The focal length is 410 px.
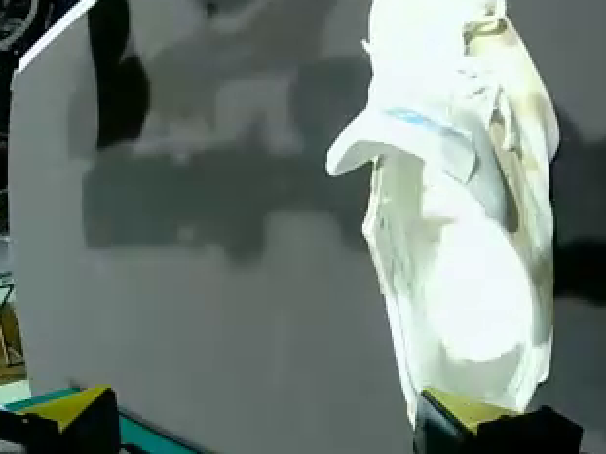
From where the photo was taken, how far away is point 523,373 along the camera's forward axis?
0.163 m

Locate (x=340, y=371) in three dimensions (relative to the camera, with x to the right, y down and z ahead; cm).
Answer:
(3.0, 11.4, 31.4)

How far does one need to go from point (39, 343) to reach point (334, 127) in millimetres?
687

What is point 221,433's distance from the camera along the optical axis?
0.389 metres

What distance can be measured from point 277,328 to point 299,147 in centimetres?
15.3

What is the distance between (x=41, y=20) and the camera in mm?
2237

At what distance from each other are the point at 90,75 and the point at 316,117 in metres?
0.389

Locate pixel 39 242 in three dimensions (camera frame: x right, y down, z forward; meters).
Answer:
(-0.454, 0.022, 0.611)

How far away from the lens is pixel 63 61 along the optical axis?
0.561 metres

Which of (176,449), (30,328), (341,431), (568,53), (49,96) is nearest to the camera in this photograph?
(568,53)

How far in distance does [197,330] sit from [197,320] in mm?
10

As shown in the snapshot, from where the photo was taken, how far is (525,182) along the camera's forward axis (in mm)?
179

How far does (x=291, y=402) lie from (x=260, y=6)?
35.9cm

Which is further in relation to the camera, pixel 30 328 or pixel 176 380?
pixel 30 328

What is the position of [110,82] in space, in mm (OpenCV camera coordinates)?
(-250, -192, 476)

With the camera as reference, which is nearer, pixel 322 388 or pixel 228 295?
pixel 322 388

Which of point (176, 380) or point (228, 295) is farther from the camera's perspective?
point (176, 380)

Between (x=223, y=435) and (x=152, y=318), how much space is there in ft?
0.500

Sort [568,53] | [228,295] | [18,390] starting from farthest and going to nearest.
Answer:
[18,390] → [228,295] → [568,53]

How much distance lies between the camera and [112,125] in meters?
0.471

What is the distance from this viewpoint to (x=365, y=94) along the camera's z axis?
294 mm

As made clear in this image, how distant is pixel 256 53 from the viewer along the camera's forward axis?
347 millimetres

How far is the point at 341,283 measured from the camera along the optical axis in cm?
31.1
